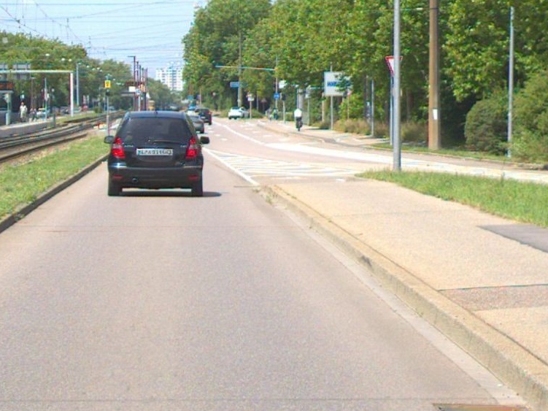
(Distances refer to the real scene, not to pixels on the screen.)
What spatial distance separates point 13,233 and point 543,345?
15629mm

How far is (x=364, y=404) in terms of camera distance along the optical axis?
13145 mm

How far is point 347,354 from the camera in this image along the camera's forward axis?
15.8 m

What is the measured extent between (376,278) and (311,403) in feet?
32.3

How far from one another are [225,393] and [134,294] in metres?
7.07

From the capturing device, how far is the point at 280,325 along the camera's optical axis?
17.9 metres

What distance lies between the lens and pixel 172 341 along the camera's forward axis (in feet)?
54.7

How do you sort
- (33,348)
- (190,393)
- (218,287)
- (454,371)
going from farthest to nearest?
(218,287) > (33,348) > (454,371) > (190,393)

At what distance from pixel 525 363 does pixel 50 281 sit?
346 inches

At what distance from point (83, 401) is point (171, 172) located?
31.7 m

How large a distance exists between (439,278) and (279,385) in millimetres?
6704

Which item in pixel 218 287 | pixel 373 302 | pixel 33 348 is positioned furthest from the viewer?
pixel 218 287

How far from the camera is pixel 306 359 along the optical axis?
15512 millimetres

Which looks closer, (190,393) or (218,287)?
(190,393)

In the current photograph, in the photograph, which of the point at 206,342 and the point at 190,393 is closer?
the point at 190,393

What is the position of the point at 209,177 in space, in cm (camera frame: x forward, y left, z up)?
(4471, 116, 51)

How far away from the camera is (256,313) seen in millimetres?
18933

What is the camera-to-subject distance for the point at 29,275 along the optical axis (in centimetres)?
2322

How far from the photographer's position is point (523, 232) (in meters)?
27.0

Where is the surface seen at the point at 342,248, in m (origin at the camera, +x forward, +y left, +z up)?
(27.48, -0.75, -0.47)

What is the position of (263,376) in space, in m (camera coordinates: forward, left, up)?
(14.44, 0.06, -0.98)

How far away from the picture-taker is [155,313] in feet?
62.0
